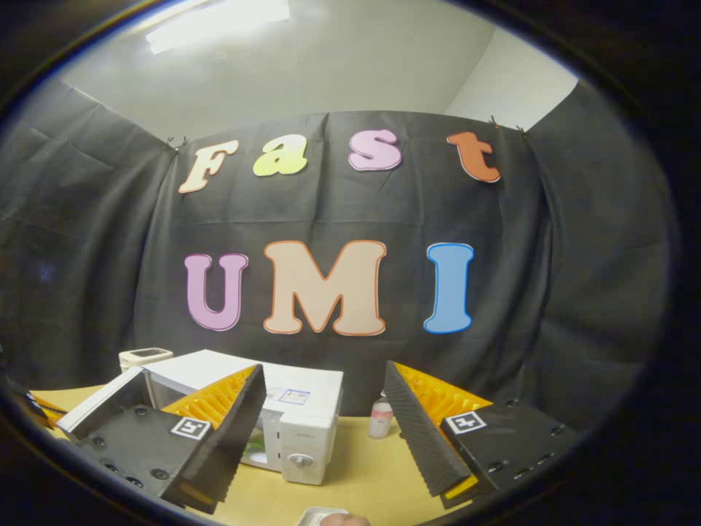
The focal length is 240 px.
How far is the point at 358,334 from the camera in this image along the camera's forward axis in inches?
26.44

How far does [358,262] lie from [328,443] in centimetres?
55.5

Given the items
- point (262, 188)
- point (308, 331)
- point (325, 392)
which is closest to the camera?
point (325, 392)

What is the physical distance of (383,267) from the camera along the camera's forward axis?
708 mm

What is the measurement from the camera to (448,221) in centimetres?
72.2

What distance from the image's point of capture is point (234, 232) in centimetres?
76.3

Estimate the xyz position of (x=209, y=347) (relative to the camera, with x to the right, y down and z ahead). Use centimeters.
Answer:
(-49.8, 34.6, 68.0)

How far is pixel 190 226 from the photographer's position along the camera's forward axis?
78.7cm

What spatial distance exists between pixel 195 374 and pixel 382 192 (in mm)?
814

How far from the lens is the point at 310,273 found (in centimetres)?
71.5

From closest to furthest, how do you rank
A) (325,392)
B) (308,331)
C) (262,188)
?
(325,392) → (308,331) → (262,188)

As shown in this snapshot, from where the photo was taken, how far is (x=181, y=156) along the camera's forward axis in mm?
919

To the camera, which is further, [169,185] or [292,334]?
[169,185]

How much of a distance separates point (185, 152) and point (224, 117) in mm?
397

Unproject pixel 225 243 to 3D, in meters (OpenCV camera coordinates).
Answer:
(-0.447, -0.082, 0.756)

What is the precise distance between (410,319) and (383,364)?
176 millimetres

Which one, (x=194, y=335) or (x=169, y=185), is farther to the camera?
(x=169, y=185)

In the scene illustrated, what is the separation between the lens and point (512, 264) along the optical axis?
26.24 inches

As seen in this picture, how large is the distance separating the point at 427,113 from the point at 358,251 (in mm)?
824

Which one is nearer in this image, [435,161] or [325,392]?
[325,392]

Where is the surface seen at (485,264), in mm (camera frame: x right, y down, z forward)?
(453, 4, 690)

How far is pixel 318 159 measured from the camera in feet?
2.662

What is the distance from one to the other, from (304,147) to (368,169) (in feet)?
0.943
